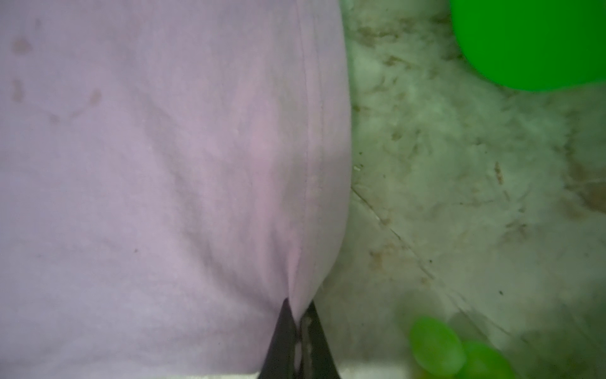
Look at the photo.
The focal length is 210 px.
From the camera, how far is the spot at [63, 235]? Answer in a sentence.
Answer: From the viewpoint of this photo, the spot at [63, 235] is 8.6 cm away.
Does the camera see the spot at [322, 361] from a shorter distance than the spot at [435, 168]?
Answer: Yes.
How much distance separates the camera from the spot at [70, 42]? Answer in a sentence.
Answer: The estimated depth of the spot at [70, 42] from the camera is 8.8 cm.
